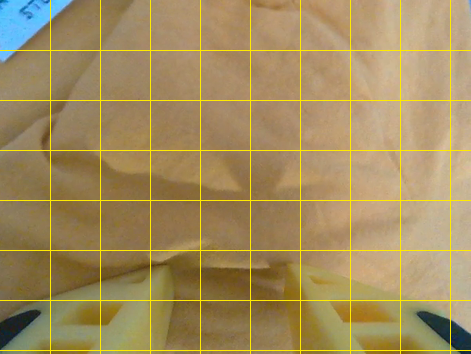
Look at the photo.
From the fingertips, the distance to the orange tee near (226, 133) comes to four centimetres.
